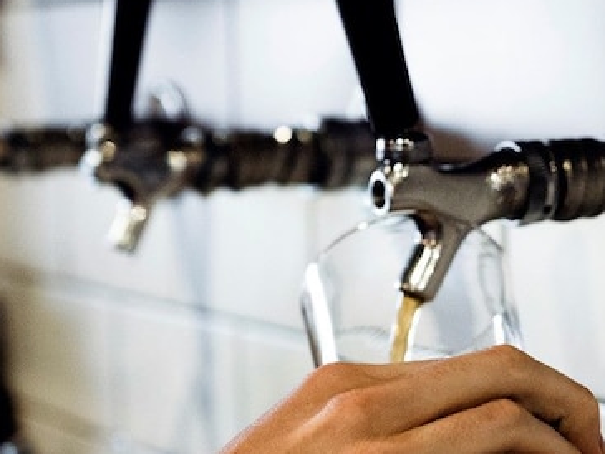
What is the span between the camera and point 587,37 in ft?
2.58

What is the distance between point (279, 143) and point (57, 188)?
1.59ft

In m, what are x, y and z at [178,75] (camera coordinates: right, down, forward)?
(-0.09, -0.10, 1.15)

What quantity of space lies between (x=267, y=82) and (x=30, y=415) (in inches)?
19.7

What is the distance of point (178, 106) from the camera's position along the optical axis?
1.15 meters

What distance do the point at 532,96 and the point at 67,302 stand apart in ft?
2.03

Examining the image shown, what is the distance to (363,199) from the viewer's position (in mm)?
937

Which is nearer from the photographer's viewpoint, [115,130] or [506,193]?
[506,193]

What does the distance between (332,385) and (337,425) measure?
0.08 ft

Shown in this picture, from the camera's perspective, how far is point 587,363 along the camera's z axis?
0.81 m

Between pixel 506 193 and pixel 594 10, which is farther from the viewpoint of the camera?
pixel 594 10

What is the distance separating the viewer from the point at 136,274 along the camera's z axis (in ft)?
4.05

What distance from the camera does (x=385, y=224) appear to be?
0.68 m

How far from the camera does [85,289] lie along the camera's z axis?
1318 millimetres

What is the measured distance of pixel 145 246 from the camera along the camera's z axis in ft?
3.99

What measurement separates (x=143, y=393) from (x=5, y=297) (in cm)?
28

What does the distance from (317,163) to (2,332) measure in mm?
643

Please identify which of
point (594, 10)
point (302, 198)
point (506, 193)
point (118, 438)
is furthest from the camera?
point (118, 438)

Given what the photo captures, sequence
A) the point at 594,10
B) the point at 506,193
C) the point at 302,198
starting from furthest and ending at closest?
1. the point at 302,198
2. the point at 594,10
3. the point at 506,193

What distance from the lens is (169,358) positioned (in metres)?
1.19

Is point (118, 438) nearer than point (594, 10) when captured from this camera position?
No

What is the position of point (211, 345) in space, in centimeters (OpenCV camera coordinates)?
(-6, 8, 113)

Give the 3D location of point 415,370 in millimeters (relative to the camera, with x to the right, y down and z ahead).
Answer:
(37, 47, 546)
